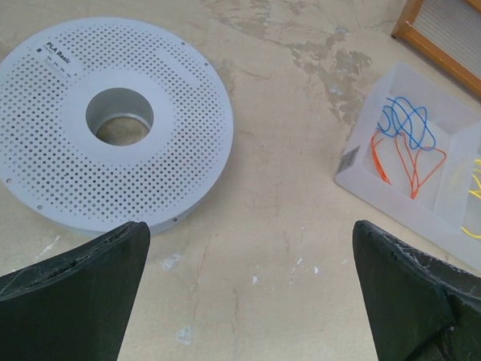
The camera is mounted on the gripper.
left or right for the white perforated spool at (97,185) Left, I think.
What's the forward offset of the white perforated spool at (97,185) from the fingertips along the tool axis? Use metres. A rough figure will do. The white perforated spool at (97,185) is 0.09 metres ahead.
